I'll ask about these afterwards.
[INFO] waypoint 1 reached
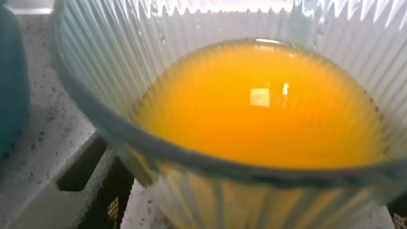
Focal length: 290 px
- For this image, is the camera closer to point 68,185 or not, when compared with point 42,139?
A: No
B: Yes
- B
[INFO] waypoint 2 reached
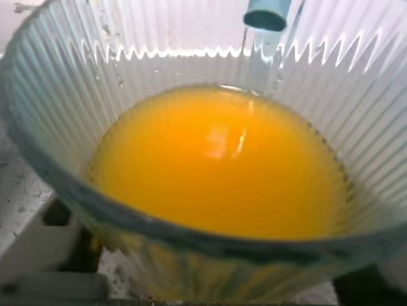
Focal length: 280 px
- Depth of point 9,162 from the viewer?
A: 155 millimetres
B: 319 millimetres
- A
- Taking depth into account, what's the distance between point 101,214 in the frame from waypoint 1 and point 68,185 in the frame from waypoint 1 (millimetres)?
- 12 millimetres
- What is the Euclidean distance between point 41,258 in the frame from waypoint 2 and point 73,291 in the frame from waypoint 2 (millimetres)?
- 14 millimetres
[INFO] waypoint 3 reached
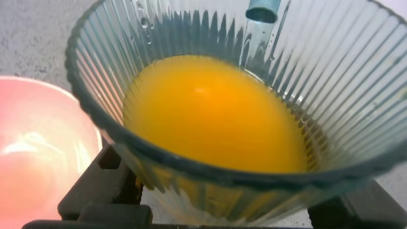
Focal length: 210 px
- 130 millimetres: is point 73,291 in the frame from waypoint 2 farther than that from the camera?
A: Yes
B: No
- B
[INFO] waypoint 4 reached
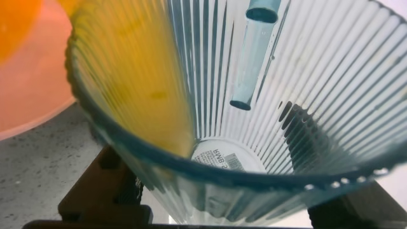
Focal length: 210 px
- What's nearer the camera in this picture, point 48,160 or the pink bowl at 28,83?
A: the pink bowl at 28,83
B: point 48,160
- A
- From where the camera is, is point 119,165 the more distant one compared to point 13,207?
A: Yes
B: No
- B
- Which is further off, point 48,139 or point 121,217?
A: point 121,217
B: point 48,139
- B
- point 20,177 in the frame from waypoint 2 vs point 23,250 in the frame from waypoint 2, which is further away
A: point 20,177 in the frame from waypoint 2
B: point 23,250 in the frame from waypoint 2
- A
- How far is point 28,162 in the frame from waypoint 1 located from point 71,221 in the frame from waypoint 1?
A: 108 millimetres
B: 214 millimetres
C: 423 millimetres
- A
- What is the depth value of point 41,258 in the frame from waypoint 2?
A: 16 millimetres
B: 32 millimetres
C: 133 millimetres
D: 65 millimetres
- D
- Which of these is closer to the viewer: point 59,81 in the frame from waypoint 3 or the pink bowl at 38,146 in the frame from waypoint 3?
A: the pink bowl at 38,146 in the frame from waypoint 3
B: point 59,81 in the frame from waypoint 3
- A
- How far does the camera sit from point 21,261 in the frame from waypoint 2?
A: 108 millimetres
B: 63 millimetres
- B
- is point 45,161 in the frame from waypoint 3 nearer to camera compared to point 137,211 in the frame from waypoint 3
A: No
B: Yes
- A
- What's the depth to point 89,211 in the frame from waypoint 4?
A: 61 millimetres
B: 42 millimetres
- A
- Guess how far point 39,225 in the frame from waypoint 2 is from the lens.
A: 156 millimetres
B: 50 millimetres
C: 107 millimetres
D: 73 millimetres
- D
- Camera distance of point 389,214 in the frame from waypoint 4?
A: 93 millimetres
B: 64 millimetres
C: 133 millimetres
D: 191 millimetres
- B
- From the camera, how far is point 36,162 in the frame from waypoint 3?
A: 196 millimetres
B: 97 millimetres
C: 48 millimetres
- A
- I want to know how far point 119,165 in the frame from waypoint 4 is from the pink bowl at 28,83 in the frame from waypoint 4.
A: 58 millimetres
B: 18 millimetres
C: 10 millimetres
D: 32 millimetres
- A
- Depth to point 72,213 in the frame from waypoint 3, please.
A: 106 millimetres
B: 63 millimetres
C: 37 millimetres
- B
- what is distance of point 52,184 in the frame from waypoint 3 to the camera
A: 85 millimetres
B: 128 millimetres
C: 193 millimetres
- C
